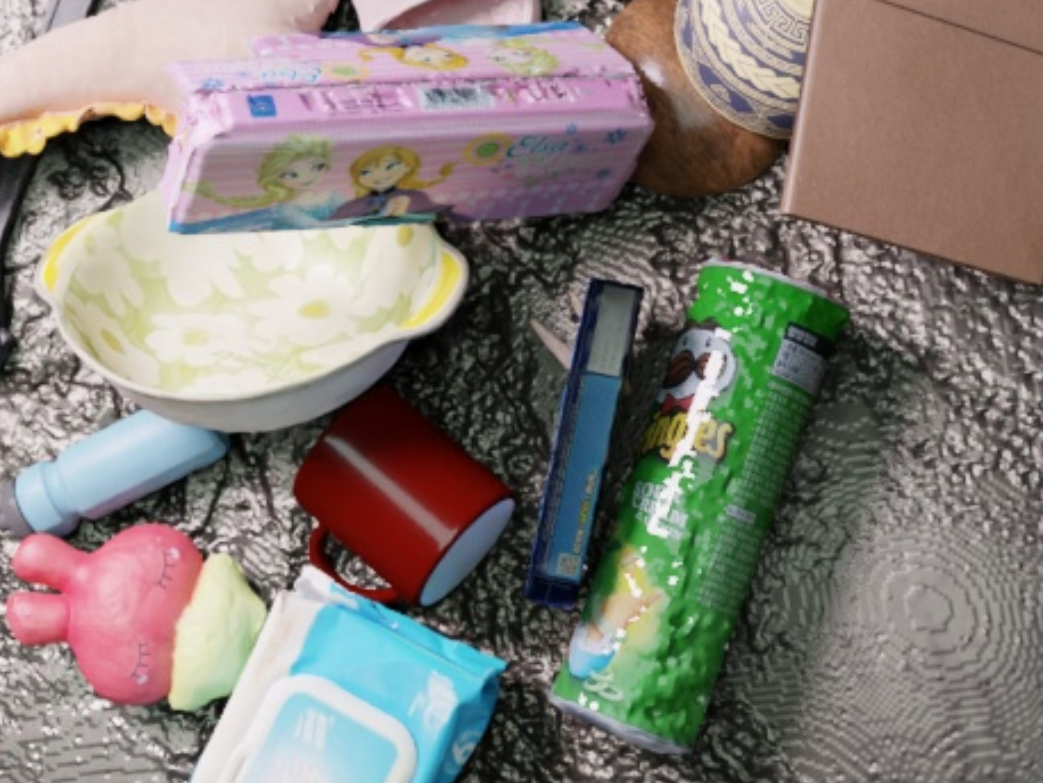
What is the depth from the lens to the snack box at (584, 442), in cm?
97.2
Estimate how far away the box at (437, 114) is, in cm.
99.8
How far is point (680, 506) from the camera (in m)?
0.929
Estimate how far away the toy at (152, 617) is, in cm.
105.0
